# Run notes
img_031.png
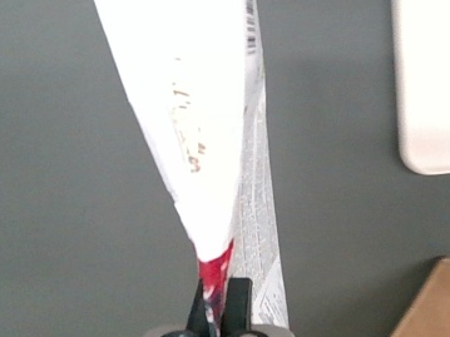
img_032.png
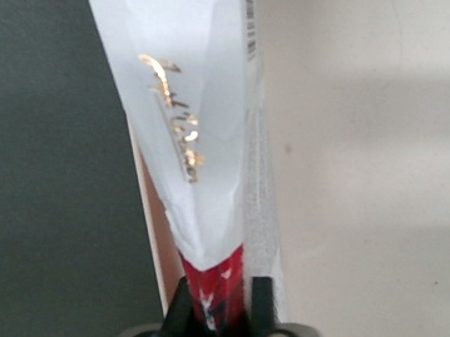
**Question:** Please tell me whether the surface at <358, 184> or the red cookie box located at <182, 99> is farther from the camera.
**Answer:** The surface at <358, 184>.

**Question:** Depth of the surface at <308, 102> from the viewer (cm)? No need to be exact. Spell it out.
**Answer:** Twenty-two centimetres.

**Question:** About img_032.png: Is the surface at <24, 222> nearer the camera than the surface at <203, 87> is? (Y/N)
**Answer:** N.

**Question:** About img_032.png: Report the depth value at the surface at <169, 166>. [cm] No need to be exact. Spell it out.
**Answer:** Eleven centimetres.

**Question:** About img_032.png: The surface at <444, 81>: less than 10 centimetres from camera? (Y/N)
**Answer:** N.

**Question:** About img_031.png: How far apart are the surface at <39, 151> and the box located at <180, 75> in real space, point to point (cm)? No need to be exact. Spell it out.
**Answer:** Fifty-two centimetres.

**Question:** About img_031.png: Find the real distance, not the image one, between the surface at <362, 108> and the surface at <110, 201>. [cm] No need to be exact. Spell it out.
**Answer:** Thirty-two centimetres.

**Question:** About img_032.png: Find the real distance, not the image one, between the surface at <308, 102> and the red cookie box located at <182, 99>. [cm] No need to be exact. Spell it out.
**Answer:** Twelve centimetres.

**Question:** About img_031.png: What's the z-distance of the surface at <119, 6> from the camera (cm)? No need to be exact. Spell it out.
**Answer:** Twelve centimetres.

